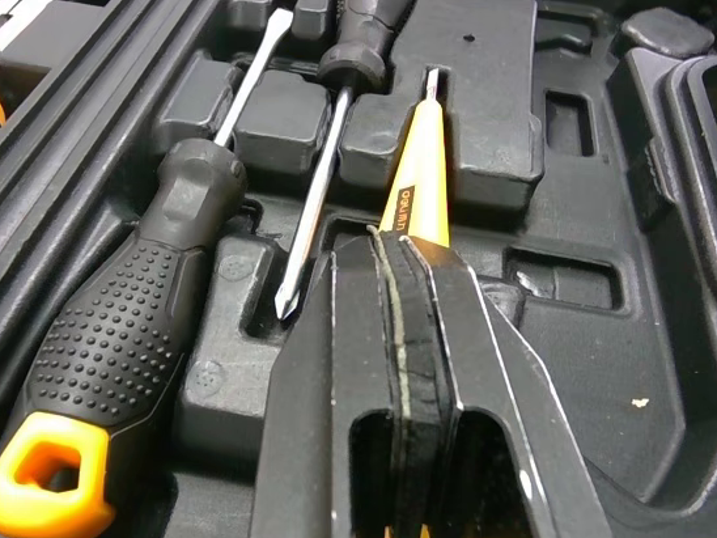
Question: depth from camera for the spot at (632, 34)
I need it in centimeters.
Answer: Its depth is about 18cm.

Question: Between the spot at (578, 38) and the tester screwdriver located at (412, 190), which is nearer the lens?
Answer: It's the tester screwdriver located at (412, 190).

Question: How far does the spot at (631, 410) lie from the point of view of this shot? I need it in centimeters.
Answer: I'd say 11cm.

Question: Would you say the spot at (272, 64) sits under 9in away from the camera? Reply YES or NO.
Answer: YES

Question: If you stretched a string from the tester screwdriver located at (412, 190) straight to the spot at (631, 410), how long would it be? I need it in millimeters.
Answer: Looks like 66mm.

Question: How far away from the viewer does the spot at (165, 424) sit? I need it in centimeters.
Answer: The camera is 10cm from the spot at (165, 424).

